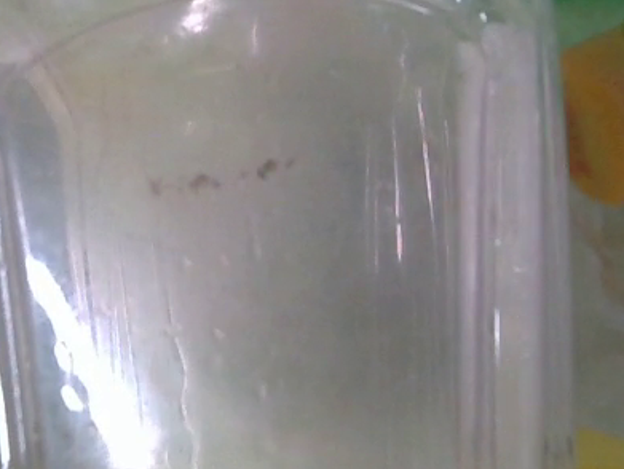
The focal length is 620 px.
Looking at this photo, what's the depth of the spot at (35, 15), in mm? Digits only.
140
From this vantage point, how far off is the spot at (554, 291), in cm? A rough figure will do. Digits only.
14
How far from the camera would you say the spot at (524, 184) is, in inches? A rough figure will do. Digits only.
5
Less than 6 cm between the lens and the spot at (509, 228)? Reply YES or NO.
NO
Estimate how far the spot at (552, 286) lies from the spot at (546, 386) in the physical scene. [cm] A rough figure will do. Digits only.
2
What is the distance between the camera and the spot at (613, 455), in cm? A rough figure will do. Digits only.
7
